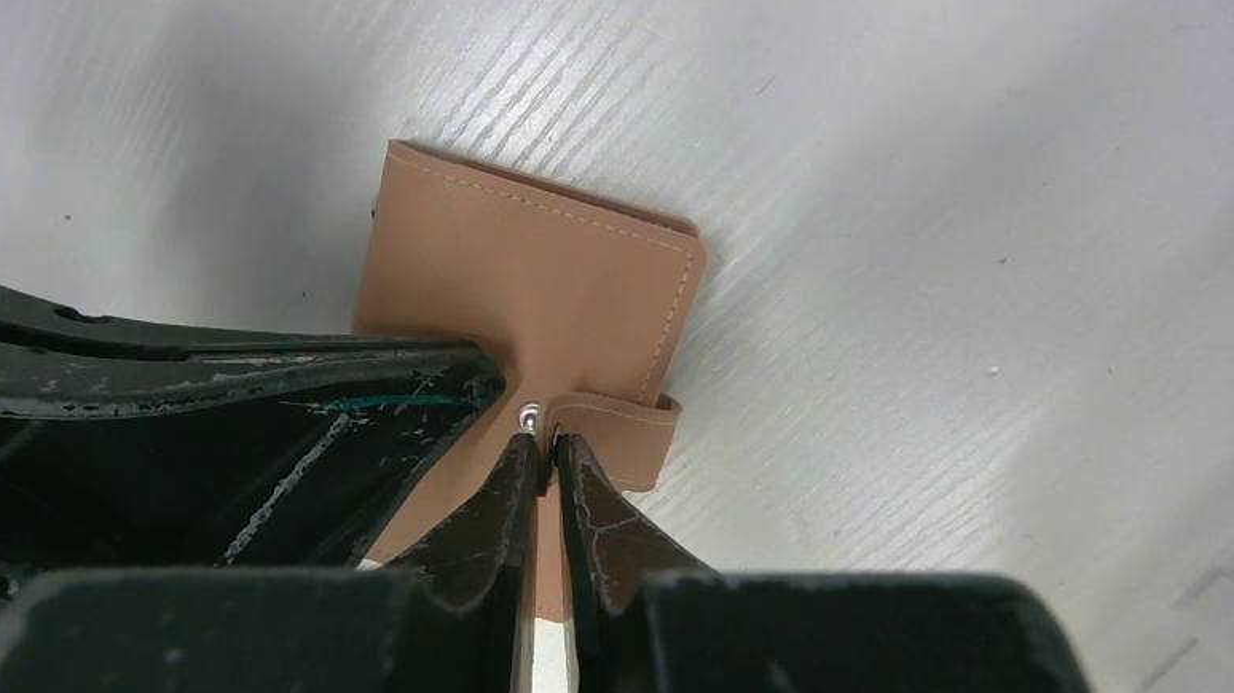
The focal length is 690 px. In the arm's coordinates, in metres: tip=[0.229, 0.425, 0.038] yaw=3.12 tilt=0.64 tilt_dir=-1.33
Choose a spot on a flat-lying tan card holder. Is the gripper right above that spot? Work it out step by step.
Flat-lying tan card holder: at (536, 270)
Going straight down, the gripper lands at: (568, 405)
Offset right in the picture ~ -0.005 m
Offset up in the picture ~ 0.037 m
Picture right, in the arm's axes = (cos(yaw), sin(yaw)) = (cos(3.12), sin(3.12)) = (-1.000, 0.022)
Picture up, in the arm's axes = (-sin(yaw), cos(yaw)) = (-0.022, -1.000)
Move = offset right * picture right + offset up * picture up = -0.005 * (-1.000, 0.022) + 0.037 * (-0.022, -1.000) = (0.004, -0.037) m
New position = tip + move = (0.229, 0.425) + (0.004, -0.037) = (0.233, 0.388) m
Distance to move = sqrt(0.004**2 + (-0.037)**2) = 0.037 m
Lined up (within 0.02 m)? 0.037 >= 0.02, so no
